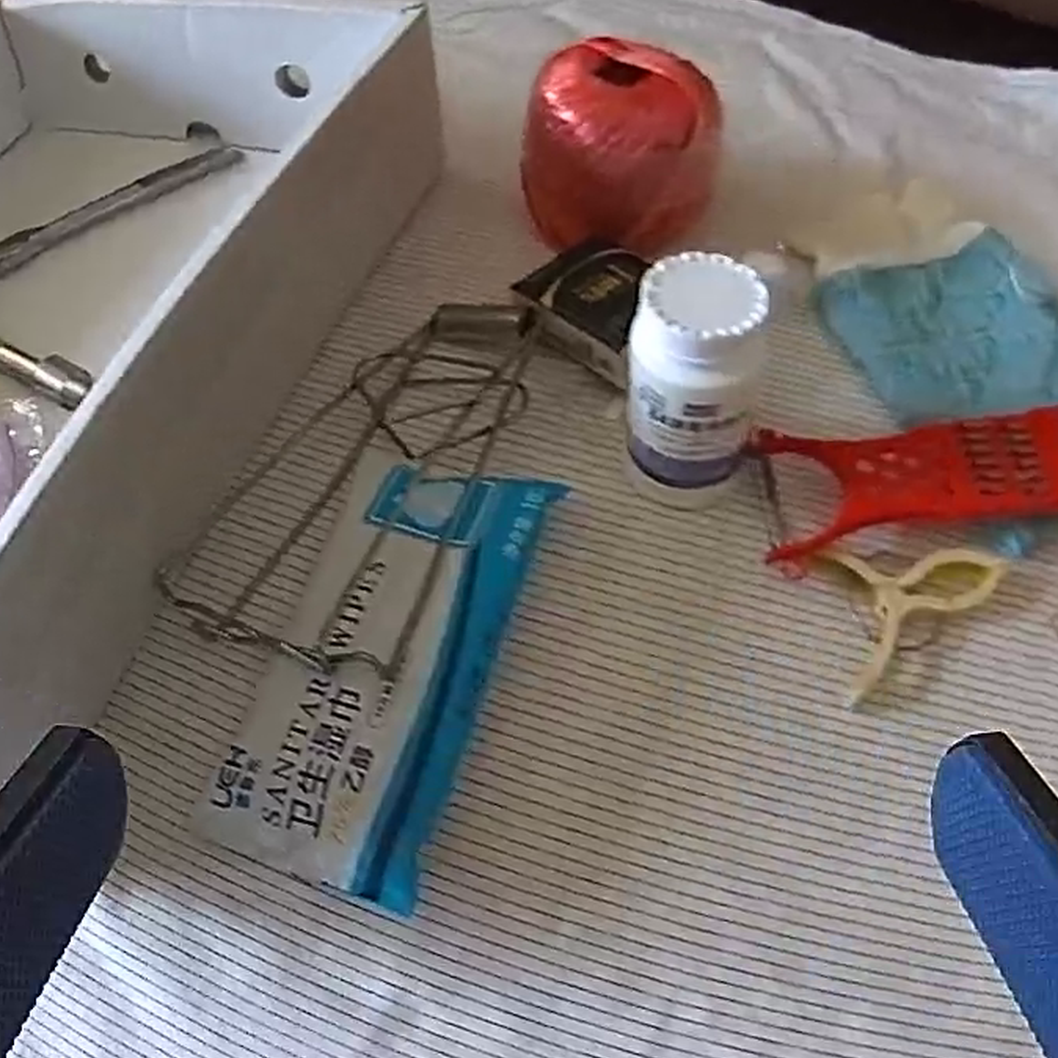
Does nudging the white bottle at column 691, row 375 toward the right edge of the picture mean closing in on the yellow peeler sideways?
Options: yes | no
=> yes
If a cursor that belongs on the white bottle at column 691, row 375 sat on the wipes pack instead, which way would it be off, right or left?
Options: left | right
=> left
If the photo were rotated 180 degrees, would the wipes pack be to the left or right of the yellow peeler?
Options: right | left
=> right
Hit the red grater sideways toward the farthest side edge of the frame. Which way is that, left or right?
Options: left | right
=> left
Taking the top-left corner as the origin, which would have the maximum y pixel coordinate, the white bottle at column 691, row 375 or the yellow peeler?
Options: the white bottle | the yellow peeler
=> the yellow peeler
